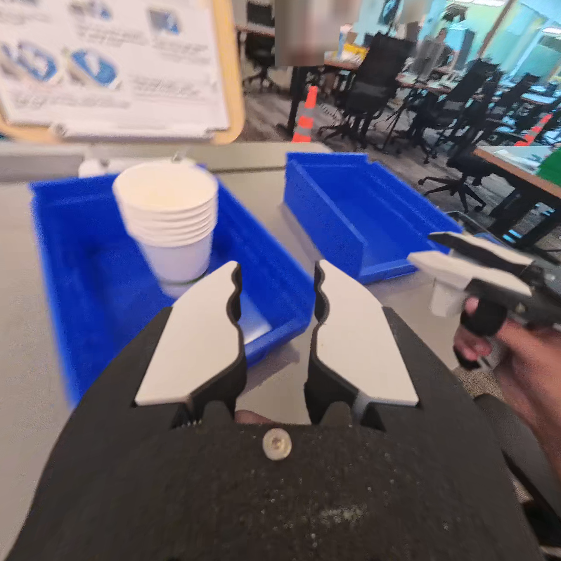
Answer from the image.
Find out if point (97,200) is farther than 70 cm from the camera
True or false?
False
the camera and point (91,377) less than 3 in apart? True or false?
False
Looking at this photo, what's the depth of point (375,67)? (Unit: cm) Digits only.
226.4
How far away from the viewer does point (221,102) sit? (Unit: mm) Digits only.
398
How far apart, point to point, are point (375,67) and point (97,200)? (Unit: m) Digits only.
2.984
